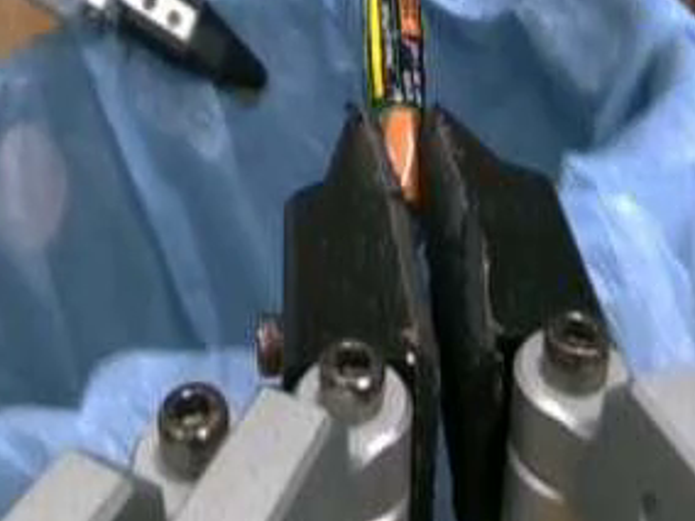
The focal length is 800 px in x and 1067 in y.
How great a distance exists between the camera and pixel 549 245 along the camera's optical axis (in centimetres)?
10.7

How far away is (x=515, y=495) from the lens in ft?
0.32

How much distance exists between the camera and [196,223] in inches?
11.96

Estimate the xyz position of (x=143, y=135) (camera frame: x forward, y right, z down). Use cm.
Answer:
(29.1, -7.6, -3.5)

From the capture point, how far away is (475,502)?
10.3cm

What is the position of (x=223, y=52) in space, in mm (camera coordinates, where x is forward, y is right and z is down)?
(289, -46, -58)

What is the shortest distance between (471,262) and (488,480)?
0.02 metres

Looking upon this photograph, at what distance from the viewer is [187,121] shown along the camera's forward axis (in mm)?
297

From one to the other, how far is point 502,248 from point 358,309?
0.069ft

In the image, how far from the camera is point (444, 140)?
0.413 feet

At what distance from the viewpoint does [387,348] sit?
0.10 metres

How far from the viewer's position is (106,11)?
0.913 feet

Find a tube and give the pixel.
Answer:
[387,35]
